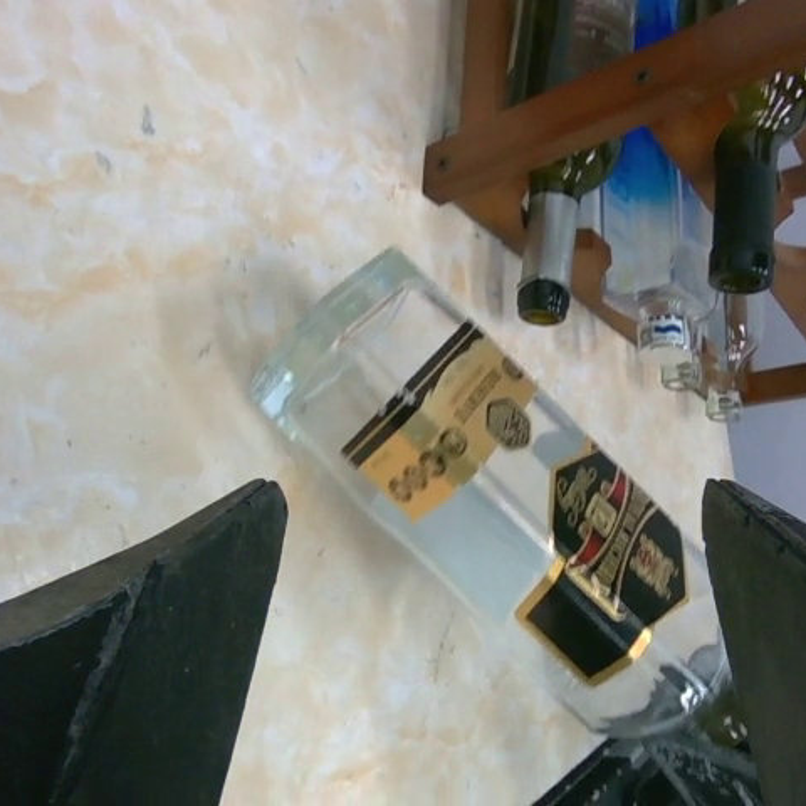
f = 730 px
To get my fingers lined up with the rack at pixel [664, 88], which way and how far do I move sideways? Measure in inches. 2.9 in right.
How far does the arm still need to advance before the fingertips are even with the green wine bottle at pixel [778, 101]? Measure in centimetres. Around 24.0 cm.
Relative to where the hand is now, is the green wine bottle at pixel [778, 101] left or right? Right.
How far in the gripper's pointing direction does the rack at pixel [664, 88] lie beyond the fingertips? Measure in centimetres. Around 21.6 cm.
